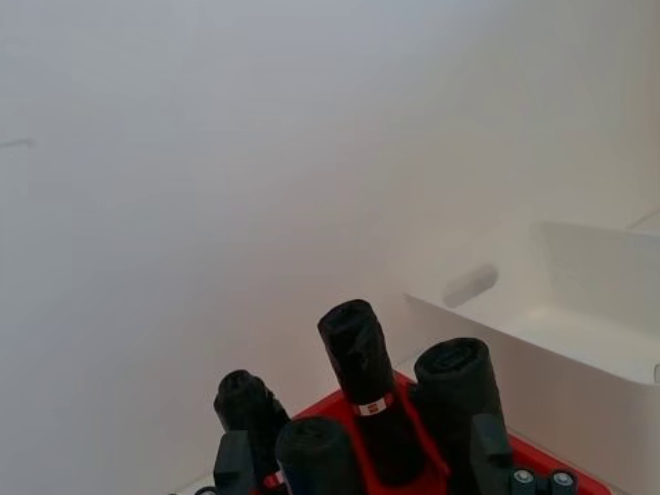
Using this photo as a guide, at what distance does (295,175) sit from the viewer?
53.4 cm

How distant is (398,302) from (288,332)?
0.136m

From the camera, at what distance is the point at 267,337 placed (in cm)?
54.6

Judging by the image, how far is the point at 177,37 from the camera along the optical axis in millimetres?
465

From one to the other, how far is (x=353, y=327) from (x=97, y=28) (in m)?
0.311

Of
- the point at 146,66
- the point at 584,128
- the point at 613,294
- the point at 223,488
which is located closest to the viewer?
the point at 223,488

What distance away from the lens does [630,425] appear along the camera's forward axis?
334 millimetres

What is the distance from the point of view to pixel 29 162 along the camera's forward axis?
42.9 centimetres

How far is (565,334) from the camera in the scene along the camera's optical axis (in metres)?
0.574

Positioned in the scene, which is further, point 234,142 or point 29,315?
point 234,142

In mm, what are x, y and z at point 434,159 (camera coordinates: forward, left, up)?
(607, -117, 98)

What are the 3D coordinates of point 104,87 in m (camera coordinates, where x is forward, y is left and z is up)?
(0.445, 0.183, 0.130)

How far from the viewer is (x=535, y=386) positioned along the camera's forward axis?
40.3 centimetres

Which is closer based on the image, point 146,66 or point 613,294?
point 146,66

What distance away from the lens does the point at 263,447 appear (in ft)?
1.181

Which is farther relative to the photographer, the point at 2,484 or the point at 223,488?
the point at 2,484

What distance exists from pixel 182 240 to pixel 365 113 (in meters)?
0.224

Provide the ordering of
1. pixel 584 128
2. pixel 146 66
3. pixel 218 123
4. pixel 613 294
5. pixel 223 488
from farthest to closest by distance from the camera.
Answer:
pixel 584 128, pixel 613 294, pixel 218 123, pixel 146 66, pixel 223 488

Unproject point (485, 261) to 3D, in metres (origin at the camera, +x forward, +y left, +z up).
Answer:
(0.600, -0.173, -0.015)

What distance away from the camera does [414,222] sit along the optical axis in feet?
1.995

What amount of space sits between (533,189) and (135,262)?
0.484 meters

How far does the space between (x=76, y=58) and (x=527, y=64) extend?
1.606 ft

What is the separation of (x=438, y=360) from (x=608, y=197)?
557 millimetres
